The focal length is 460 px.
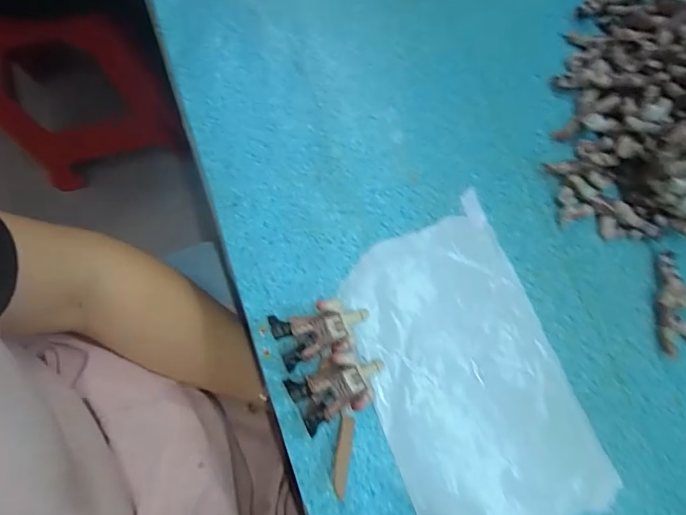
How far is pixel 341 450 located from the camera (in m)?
0.276

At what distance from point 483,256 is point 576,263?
0.062 m

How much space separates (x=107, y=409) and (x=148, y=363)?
43mm

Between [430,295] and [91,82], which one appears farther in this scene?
[91,82]

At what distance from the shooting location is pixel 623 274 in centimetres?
30.1

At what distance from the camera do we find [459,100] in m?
0.335

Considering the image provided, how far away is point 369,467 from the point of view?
0.927ft

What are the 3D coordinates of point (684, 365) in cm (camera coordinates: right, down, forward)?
(21.3, 6.7, 28.5)

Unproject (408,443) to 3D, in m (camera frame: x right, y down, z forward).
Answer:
(0.041, 0.115, 0.282)

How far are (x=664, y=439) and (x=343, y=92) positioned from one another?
311mm

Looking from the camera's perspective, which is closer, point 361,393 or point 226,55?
point 361,393

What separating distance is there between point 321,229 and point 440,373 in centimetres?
12.3

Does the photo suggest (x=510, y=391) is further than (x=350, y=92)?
No

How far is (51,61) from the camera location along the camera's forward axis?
1.023m

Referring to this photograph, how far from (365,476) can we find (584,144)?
26.5cm

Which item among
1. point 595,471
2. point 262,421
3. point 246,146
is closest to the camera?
point 595,471

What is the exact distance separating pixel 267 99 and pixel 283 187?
0.071m

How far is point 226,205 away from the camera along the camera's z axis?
32.2cm

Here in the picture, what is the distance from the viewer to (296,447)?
286 mm

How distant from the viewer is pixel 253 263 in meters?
0.312

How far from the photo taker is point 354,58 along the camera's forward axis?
34.6cm

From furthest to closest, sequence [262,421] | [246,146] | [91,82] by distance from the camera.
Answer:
[91,82]
[262,421]
[246,146]

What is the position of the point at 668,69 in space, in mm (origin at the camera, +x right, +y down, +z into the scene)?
(209, -121, 293)
